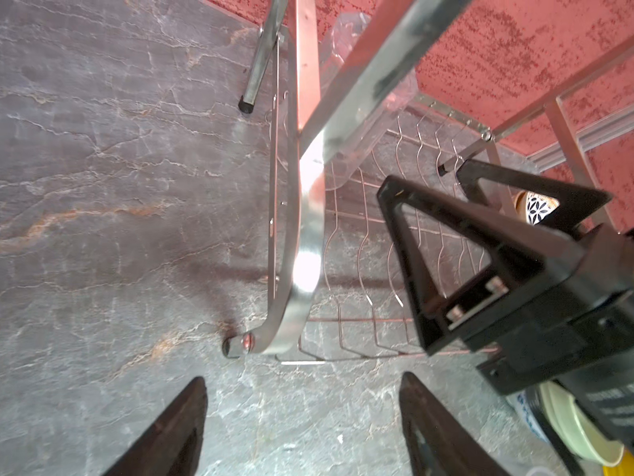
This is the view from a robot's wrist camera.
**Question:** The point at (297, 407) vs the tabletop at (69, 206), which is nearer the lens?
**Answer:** tabletop at (69, 206)

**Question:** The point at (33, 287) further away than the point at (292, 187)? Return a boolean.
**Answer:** true

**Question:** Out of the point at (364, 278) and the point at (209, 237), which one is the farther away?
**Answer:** point at (364, 278)

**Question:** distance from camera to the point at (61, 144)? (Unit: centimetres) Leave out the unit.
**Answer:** 19.3

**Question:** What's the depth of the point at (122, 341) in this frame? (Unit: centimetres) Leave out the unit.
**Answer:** 17.8

